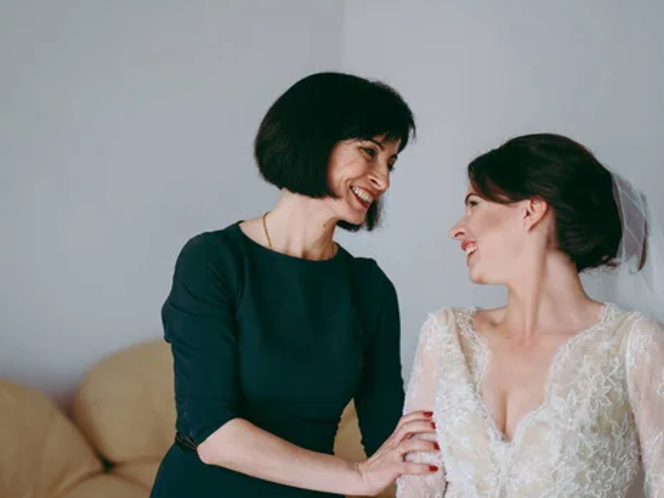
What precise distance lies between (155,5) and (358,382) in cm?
173

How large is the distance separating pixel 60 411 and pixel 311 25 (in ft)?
5.76

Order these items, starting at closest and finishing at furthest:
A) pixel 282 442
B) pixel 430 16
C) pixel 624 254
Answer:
pixel 282 442 < pixel 624 254 < pixel 430 16

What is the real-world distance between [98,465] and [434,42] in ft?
6.30

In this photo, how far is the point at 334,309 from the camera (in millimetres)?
1472

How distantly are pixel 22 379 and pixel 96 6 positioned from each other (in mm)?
1209

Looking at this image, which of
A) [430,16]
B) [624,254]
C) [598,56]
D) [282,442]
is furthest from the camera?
[430,16]

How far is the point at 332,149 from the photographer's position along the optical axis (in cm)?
141

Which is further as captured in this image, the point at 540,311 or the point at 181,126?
the point at 181,126

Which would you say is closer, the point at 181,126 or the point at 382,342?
the point at 382,342

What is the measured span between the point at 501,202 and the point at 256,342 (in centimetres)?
49

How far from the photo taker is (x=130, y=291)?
275cm

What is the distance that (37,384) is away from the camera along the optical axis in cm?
257

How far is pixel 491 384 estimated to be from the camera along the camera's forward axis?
1.46m

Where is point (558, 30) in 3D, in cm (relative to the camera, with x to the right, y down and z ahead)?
(73, -71, 264)

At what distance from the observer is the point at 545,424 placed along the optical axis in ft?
4.51

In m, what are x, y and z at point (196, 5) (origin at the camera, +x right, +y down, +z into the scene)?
(-0.48, -0.86, 2.84)

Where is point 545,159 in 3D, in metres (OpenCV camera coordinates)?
(0.37, -0.15, 1.41)

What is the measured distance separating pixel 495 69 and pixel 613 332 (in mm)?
1615

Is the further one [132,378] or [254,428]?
[132,378]

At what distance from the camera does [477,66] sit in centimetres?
290

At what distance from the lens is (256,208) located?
308cm

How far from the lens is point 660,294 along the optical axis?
1.59 meters
